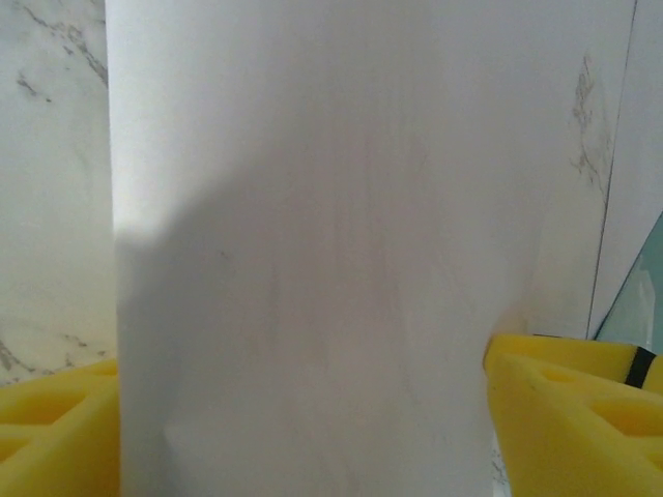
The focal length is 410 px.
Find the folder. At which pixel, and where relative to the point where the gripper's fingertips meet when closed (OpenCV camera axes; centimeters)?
(651, 300), offset (20.8, 0.6, 16.6)

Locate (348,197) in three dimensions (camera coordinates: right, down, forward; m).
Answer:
(0.005, -0.014, 0.118)

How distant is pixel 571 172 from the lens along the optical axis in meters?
0.19

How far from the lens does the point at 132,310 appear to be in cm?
9.1

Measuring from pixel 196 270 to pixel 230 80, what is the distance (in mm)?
46

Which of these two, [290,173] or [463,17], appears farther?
[463,17]

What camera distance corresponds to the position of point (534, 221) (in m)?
0.18

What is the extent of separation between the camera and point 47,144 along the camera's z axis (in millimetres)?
79

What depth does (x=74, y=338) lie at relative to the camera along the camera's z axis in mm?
86

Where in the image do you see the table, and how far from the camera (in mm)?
(53,154), 80 mm

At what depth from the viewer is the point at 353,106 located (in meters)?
0.12

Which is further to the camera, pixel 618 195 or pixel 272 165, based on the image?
pixel 618 195

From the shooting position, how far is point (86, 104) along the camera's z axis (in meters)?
0.08

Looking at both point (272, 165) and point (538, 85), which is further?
point (538, 85)

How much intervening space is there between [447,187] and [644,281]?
0.20 m

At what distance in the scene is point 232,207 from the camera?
0.10 meters

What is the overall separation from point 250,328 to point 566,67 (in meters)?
0.17

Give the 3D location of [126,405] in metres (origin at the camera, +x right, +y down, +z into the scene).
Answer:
(-0.038, 0.029, 0.075)

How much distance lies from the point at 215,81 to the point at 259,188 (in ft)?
0.09
